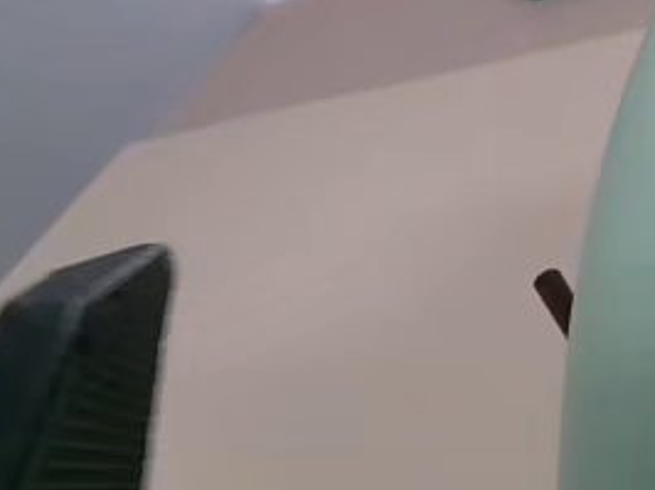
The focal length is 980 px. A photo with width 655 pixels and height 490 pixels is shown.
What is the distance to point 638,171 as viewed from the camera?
9.5cm

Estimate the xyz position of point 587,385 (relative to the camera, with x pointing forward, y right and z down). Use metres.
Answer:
(0.089, 0.024, 0.013)

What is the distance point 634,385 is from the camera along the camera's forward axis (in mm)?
86

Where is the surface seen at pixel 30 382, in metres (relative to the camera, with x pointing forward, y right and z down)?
(0.071, -0.021, 0.010)

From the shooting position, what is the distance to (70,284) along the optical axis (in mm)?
83

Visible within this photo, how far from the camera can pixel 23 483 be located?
0.064m

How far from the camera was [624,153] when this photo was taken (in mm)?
97

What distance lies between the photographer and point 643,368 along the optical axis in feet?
0.282

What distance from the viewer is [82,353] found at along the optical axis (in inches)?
2.97

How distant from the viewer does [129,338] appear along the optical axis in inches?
3.44

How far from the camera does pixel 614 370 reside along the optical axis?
88 millimetres

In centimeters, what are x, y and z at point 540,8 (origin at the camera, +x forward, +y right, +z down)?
(60.8, 13.5, -15.0)
